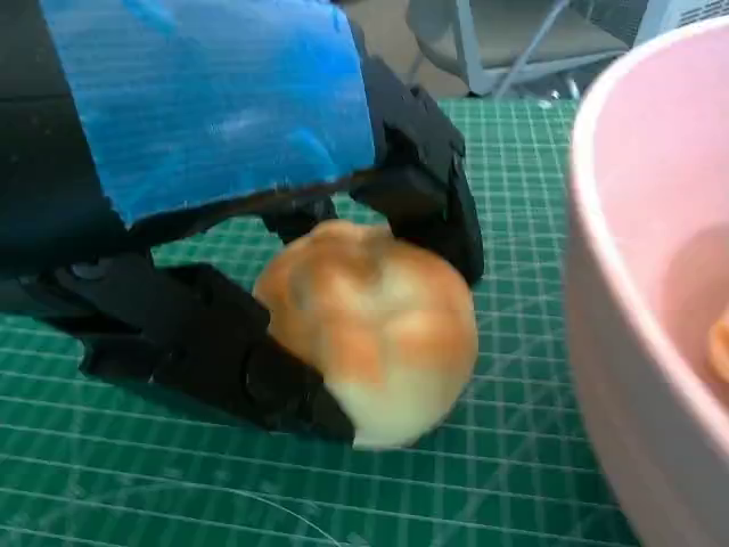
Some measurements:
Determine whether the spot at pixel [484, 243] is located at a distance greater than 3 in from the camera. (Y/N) Y.
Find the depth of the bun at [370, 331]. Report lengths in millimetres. 116 mm.
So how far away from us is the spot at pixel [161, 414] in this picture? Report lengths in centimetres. 15.4 cm.
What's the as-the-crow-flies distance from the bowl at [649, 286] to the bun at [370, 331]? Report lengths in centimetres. 9.5 cm.
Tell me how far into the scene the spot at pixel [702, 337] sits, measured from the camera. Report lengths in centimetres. 14.5 cm.
